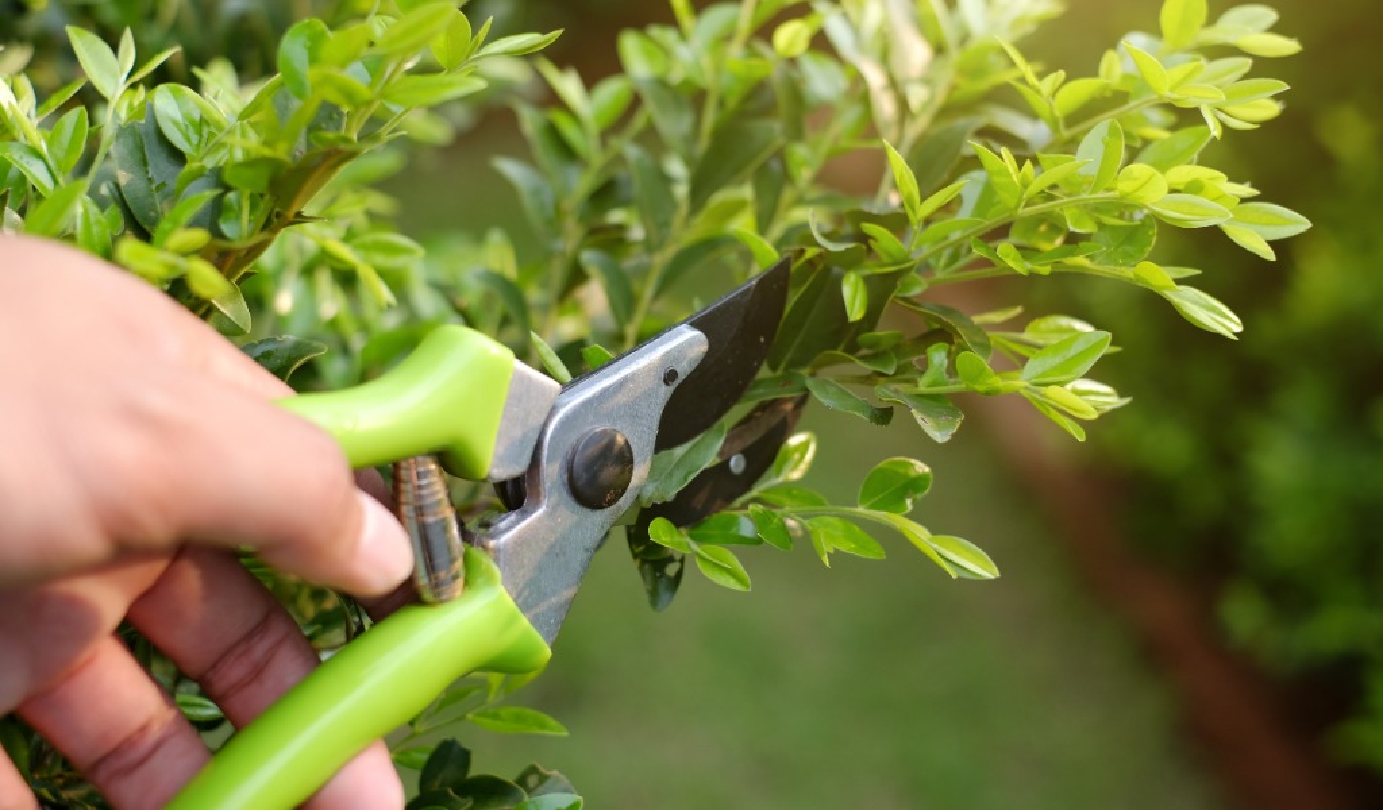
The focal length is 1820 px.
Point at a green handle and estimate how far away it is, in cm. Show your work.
Pixel: (368, 695)
Edge pixels: (172, 809), (512, 601)
Apparent size = sqrt((512 - 172)^2 + (809 - 601)^2) = 399 px
Actual size: about 8.6 cm
Distance = focal length * actual size / apparent size = 1820 * 8.6 / 399 = 39.2 cm
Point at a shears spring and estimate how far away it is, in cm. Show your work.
Pixel: (430, 527)
Edge pixels: (413, 456), (446, 600)
Apparent size = sqrt((446 - 413)^2 + (600 - 456)^2) = 148 px
Actual size: about 3.2 cm
Distance = focal length * actual size / apparent size = 1820 * 3.2 / 148 = 39.4 cm
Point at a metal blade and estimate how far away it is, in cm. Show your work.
Pixel: (727, 354)
Edge pixels: (661, 450), (786, 258)
Apparent size = sqrt((786 - 661)^2 + (450 - 258)^2) = 229 px
Actual size: about 5.5 cm
Distance = focal length * actual size / apparent size = 1820 * 5.5 / 229 = 43.7 cm
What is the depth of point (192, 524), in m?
0.347
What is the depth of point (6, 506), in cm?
33.1
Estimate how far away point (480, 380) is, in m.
0.393
